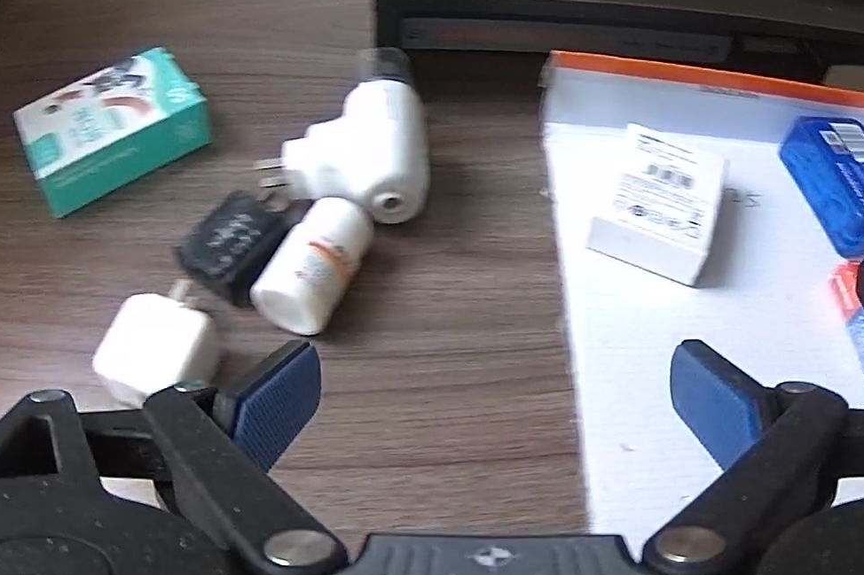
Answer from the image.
(1) Which way, right or left in the camera's view, would the white charger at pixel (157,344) move if kicked on the side turned toward the white pill bottle at pixel (301,288)?
Options: right | left
Solution: left
(2) Which side of the white pill bottle at pixel (301,288), right or left in the image, would need padding to protect it from a sideways knock against the white charger?
Options: right | left
Solution: left
(3) As a diptych made by cutting this image in two, which panel omits the teal bandage box at pixel (128,120), right or left?
Options: right | left
Solution: right
